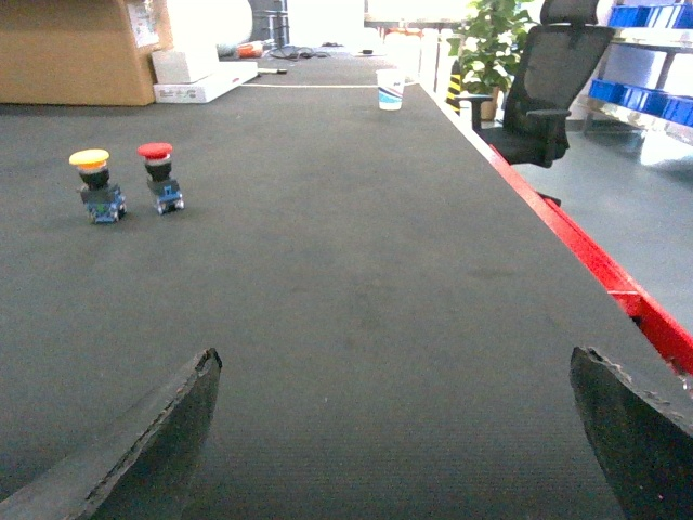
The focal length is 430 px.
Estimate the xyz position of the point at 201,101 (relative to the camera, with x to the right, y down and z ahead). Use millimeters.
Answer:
(-404, -450, 1153)

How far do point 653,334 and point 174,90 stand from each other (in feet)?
3.87

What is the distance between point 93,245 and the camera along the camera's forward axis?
467mm

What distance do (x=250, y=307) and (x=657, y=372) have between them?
32.0 cm

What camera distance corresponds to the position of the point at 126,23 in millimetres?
1016

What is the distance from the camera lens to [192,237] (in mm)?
485

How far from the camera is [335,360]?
0.32 meters

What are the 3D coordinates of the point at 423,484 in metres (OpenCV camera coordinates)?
(0.040, 0.124, 0.251)

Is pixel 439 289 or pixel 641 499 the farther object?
pixel 439 289

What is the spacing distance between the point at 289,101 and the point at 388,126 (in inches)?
14.53

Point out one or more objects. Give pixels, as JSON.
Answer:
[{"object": "office chair", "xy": [548, 92]}]

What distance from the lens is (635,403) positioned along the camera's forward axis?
3.18 inches

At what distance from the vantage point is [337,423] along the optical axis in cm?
27.9

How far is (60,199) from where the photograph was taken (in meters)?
0.57

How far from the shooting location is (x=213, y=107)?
3.623ft

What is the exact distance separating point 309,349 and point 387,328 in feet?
0.21

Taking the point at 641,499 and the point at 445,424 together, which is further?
the point at 445,424

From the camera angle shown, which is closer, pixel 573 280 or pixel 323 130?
pixel 573 280
